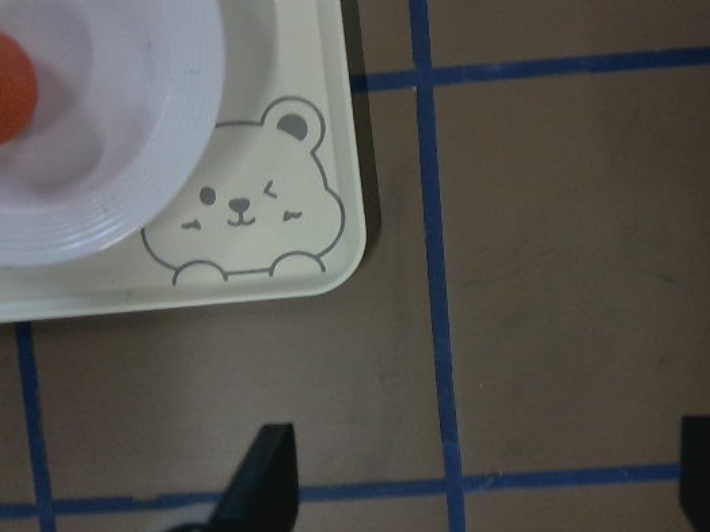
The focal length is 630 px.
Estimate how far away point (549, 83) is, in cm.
34.7
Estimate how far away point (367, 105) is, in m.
0.350
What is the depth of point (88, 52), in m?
0.349
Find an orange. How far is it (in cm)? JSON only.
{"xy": [16, 67], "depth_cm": 33.5}
